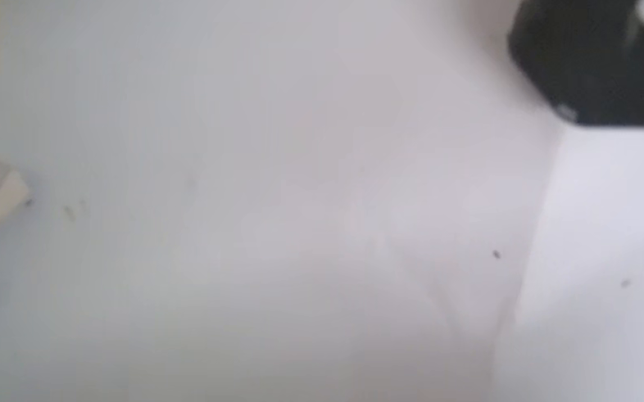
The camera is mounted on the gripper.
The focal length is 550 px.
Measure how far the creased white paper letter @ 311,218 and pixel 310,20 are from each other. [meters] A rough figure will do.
0.03
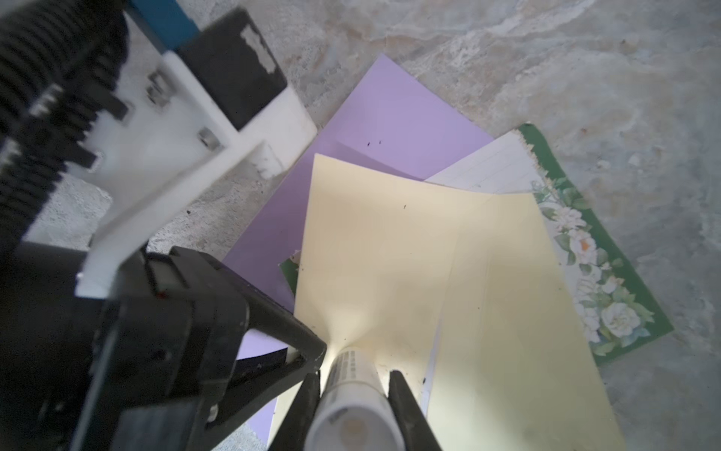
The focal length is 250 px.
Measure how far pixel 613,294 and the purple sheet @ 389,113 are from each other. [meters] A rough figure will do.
0.16
